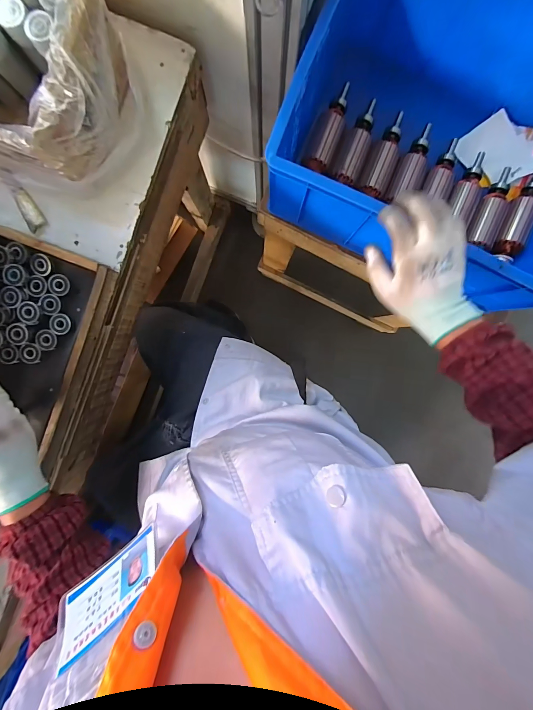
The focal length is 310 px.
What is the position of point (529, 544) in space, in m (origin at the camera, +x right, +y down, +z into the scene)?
(0.160, 0.115, 0.188)

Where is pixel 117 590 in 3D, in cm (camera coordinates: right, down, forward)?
(-10.9, 17.2, 22.7)

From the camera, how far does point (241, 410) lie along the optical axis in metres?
0.481

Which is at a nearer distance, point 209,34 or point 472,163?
point 209,34

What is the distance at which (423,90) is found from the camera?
573mm

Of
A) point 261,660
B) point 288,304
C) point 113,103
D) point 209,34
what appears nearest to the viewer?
point 261,660

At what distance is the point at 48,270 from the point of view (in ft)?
1.485

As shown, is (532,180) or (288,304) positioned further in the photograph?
(288,304)

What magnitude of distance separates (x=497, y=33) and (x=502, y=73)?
0.060 meters

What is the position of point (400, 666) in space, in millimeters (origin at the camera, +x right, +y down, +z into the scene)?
(64, 149, 148)

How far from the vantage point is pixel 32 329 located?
1.490 feet

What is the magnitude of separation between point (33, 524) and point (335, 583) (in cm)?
34.6

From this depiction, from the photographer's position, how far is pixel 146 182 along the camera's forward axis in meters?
0.472

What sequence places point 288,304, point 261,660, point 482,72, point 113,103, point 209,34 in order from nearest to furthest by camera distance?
point 261,660 → point 113,103 → point 209,34 → point 482,72 → point 288,304

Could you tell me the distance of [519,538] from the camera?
0.634ft

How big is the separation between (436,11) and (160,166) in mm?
479

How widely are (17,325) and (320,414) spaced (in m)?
0.444

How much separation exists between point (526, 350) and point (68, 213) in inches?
25.42

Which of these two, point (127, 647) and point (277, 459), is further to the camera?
point (277, 459)

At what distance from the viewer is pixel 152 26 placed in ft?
1.516

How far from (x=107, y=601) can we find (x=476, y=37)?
849 millimetres

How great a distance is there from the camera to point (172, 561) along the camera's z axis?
216 millimetres

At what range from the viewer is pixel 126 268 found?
500mm
